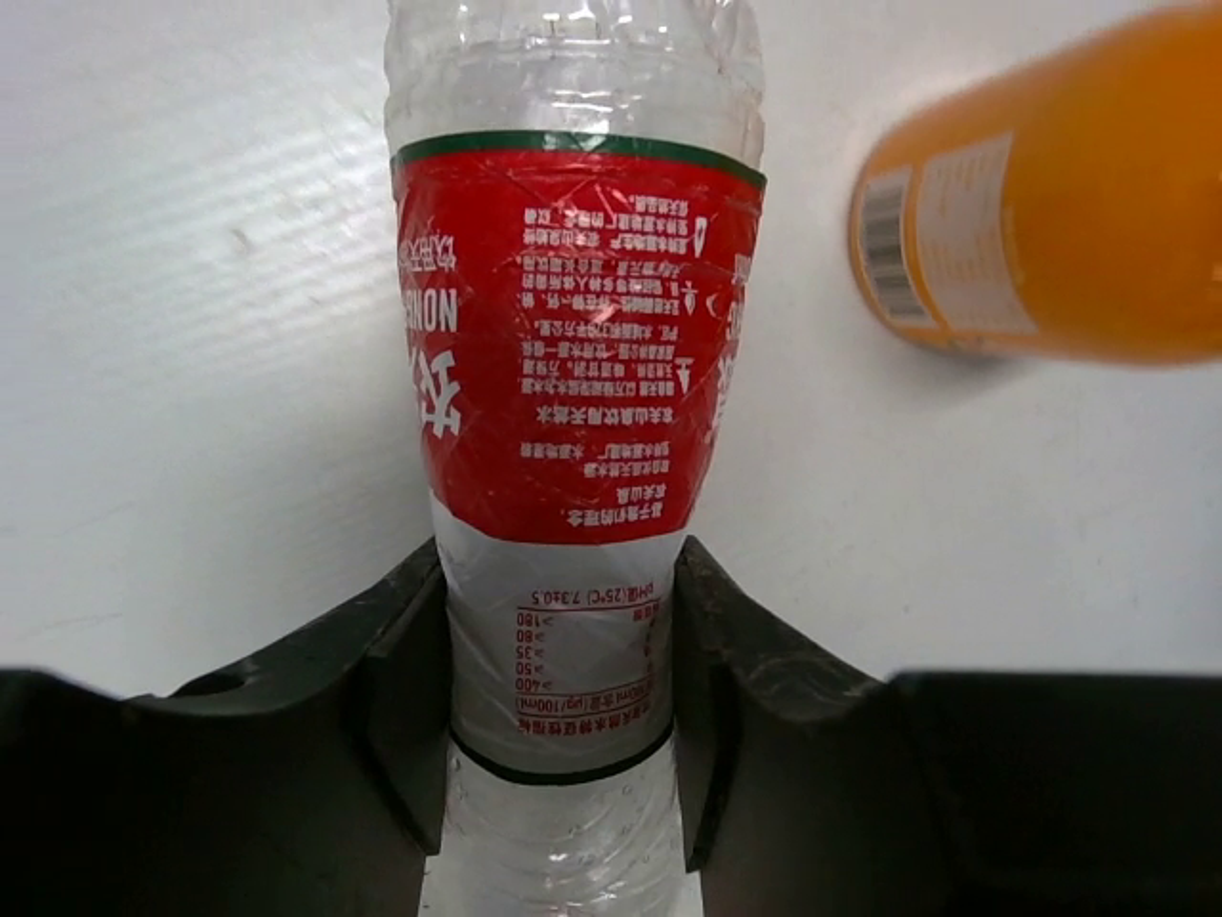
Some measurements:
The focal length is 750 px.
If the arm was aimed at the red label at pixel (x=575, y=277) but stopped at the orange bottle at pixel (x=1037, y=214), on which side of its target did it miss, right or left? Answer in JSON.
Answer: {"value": "right"}
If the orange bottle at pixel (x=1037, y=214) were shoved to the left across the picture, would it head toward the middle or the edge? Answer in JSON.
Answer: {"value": "the middle"}
